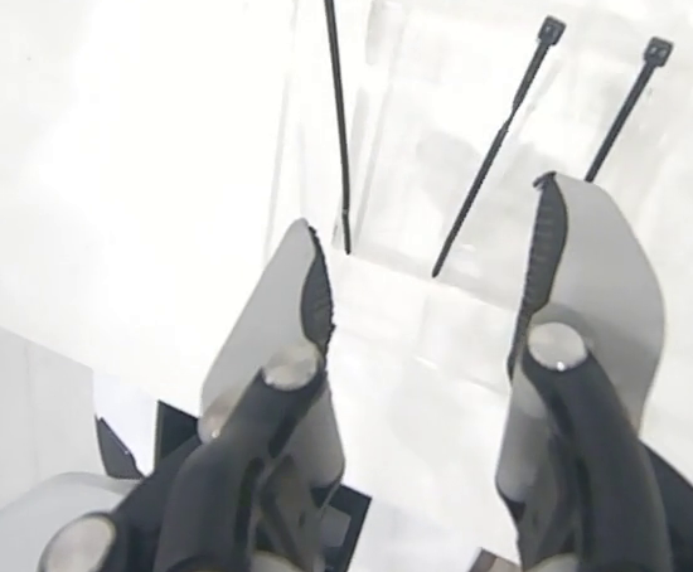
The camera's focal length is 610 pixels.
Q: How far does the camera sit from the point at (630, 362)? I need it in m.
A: 0.080
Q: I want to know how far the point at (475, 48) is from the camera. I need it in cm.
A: 15.5
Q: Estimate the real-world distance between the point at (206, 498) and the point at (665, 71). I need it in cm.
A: 14.7
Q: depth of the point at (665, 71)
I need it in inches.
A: 5.3
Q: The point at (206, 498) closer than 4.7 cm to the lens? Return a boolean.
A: false
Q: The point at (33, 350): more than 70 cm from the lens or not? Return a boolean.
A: true
